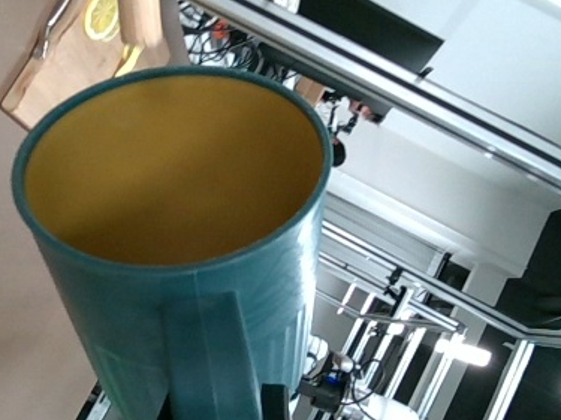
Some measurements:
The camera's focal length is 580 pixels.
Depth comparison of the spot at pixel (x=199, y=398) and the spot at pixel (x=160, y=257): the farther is the spot at pixel (x=160, y=257).
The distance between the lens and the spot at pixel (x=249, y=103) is 17.5 cm.
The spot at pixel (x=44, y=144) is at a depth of 14.7 cm.
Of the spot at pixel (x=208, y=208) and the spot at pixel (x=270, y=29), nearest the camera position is the spot at pixel (x=208, y=208).
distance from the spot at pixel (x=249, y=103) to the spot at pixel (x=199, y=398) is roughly 9.0 cm
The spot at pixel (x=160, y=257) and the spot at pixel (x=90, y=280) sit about 6.8 cm from each other.
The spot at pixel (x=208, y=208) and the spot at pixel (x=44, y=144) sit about 6.2 cm from each other.
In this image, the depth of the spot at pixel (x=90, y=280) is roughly 12.6 cm.
